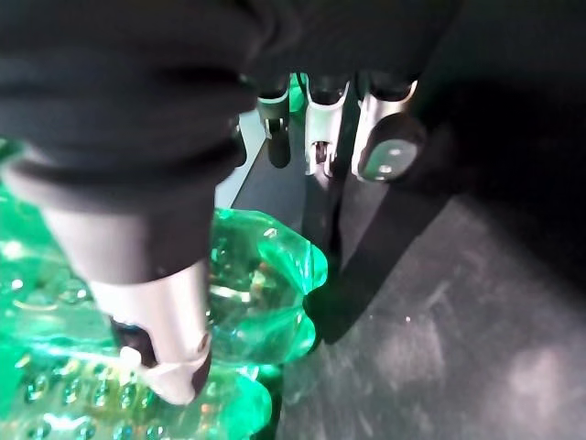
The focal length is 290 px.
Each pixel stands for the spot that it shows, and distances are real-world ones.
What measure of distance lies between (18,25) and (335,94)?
0.110 m

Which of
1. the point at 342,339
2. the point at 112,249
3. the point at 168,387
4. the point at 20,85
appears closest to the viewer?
the point at 20,85

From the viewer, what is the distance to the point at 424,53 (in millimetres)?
72

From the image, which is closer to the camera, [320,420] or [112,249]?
[112,249]

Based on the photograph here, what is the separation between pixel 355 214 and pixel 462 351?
0.232ft

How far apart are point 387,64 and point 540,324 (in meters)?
0.072

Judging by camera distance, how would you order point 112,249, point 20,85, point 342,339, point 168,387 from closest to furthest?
point 20,85
point 112,249
point 168,387
point 342,339

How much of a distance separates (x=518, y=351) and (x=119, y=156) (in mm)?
94

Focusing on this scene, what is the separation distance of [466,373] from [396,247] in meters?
0.045

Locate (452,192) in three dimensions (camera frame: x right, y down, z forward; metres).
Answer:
(0.057, -0.014, 0.095)

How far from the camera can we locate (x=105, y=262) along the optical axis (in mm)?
62

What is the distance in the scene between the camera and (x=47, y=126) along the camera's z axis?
0.043m

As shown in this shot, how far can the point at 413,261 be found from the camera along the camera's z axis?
0.100 metres

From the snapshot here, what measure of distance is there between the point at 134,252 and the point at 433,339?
0.277 feet

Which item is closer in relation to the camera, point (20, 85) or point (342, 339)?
point (20, 85)

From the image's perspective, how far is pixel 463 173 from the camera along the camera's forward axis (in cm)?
9.4

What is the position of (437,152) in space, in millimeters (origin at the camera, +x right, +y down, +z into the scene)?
(58, -30, 106)

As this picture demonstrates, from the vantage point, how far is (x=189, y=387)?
0.297 feet

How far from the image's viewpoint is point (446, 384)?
0.079 metres

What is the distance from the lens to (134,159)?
0.050 meters

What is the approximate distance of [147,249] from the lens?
0.201 ft

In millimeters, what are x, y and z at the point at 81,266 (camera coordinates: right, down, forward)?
(-43, 7, 63)
